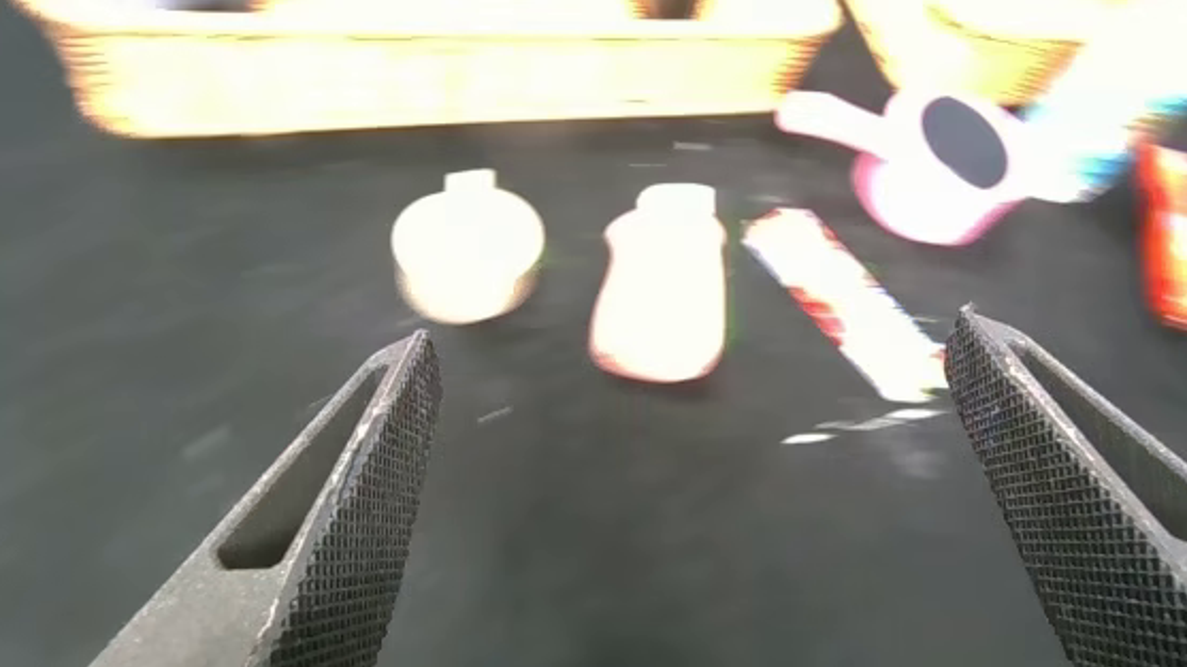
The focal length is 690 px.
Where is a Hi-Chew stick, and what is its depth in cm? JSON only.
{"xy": [851, 307], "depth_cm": 39.9}
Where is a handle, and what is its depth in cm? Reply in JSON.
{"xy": [812, 114], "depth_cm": 38.1}
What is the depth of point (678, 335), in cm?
33.6
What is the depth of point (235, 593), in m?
0.071
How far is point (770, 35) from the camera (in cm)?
40.6
